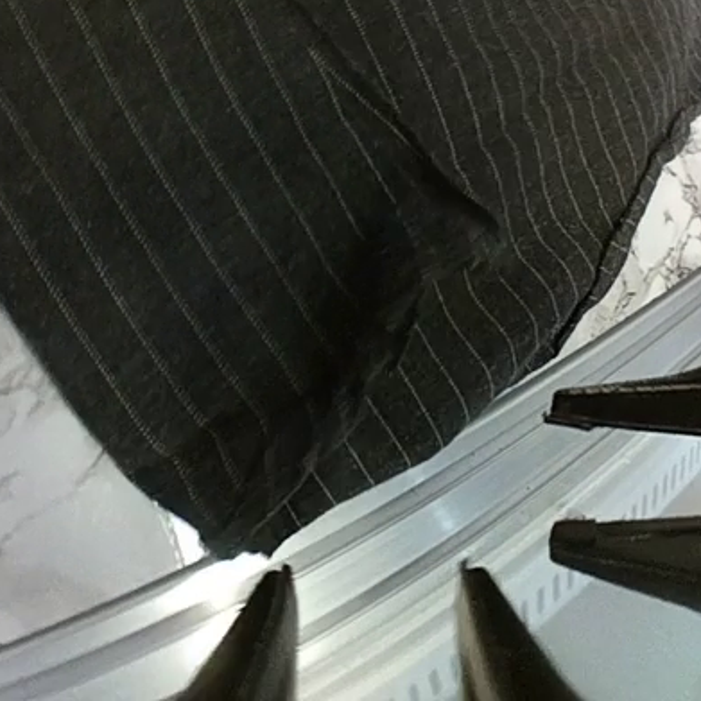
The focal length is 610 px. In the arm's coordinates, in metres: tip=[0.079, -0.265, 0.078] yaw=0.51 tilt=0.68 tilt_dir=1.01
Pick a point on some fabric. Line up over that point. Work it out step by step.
Fabric: pixel (294, 131)
Where the gripper would land: (239, 478)
Gap right in the picture ≈ 0.020 m
Gap up in the picture ≈ 0.084 m
Picture right, in the arm's axes = (cos(yaw), sin(yaw)) = (cos(0.51), sin(0.51)) = (0.873, 0.488)
Picture up, in the arm's axes = (-sin(yaw), cos(yaw)) = (-0.488, 0.873)
Move = gap right × picture right + gap up × picture up = 0.020 × (0.873, 0.488) + 0.084 × (-0.488, 0.873) = (-0.024, 0.083) m
New position = tip + move = (0.079, -0.265) + (-0.024, 0.083) = (0.055, -0.182) m
Distance to move = √((-0.024)² + 0.083²) = 0.086 m
Lined up already (within 0.02 m)? 0.086 ≥ 0.02, so no
